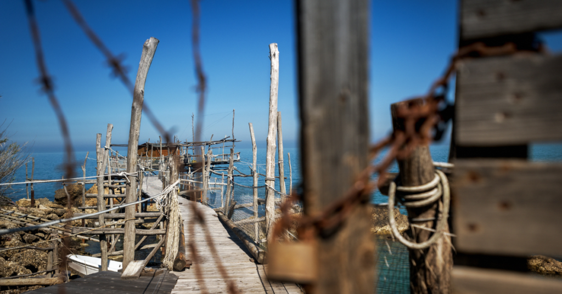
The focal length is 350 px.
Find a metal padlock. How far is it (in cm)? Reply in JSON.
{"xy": [293, 262], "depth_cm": 38.9}
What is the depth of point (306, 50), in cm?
39.3
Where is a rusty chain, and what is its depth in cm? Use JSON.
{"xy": [400, 145], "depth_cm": 39.4}
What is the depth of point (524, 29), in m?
0.418
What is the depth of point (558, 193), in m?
0.402
